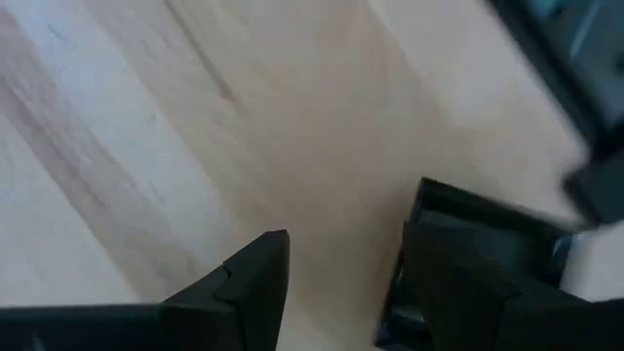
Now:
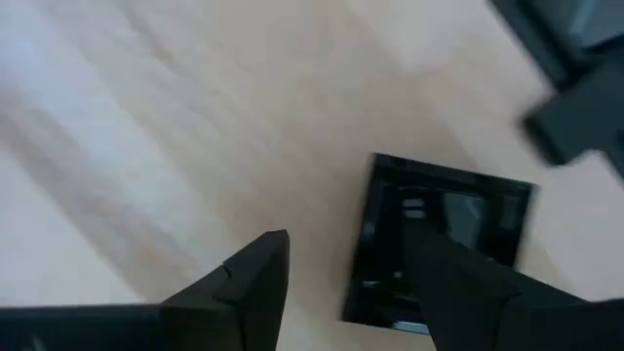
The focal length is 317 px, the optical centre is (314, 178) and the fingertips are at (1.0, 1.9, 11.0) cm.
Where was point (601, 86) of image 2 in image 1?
out of view
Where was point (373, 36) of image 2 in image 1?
[428, 91]
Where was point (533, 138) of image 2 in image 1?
[574, 198]
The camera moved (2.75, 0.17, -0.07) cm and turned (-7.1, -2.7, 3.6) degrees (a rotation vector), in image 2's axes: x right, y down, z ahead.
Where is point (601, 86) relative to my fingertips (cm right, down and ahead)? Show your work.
In image 1: out of view, so can't triangulate
Depth ≈ 12.5 cm
Right of the camera ≈ 11.5 cm
Down from the camera ≈ -3.7 cm
From the fingertips = (right, down, depth) − fingertips = (11.5, -3.7, 12.5) − (1.0, 1.9, 11.0) = (10.5, -5.6, 1.5) cm
Would closing now pinch that exact spot? no
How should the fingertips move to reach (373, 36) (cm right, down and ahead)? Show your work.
In image 1: (428, 91)
Lens distortion: small
With the camera's turn undone = (428, 91) rotated by (7.1, 2.7, -3.6) degrees = (443, 37)
Parallax in x = 443 − 373 = 70 px
Pixels from centre = 443 − 314 = 129 px
Depth = (focal length × move right − pixels from centre × move ahead) ÷ parallax = (317 × 2.75 − 129 × (-0.07)) ÷ 70 = (871.75 − (-9.03)) ÷ 70 = 880.78 ÷ 70 = 12.6 cm
Right of the camera = (x − centre x) × depth ÷ focal length = (373 − 314) × 12.6 ÷ 317 = 2.3 cm
Down from the camera = (y − centre y) × depth ÷ focal length = (36 − 178) × 12.6 ÷ 317 = -5.6 cm
From the fingertips = (right, down, depth) − fingertips = (2.3, -5.6, 12.6) − (1.0, 1.9, 11.0) = (1.3, -7.5, 1.6) cm
Would closing now pinch that exact spot? no
